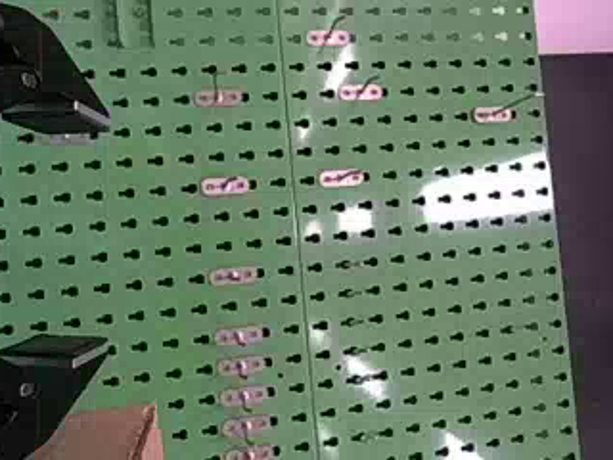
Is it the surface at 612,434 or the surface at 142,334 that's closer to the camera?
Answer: the surface at 142,334
